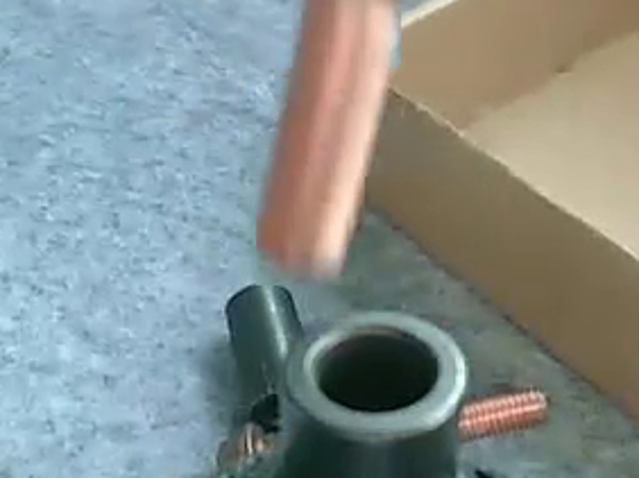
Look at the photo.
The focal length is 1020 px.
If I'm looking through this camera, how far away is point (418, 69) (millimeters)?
286 millimeters
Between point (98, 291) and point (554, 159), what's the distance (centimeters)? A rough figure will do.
14 centimeters
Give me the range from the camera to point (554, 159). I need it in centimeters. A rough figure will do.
31 centimeters
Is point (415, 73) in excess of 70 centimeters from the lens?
no
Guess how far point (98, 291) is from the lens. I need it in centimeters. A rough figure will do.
28 centimeters
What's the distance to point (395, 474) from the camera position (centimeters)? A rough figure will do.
10 centimeters
